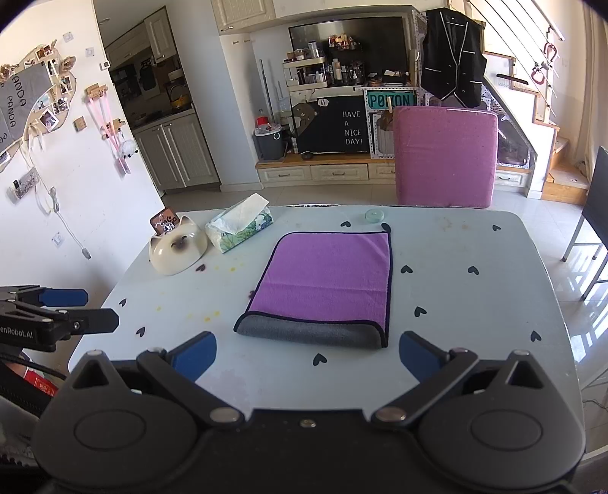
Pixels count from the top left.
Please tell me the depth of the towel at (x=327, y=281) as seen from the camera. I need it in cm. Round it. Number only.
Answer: 61
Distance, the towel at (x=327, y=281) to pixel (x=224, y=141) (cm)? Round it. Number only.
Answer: 217
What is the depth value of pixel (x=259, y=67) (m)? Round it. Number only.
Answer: 2.11
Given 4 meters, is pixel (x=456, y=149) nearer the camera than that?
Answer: yes
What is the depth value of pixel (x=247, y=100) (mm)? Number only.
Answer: 2117
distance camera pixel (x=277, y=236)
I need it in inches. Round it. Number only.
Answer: 30
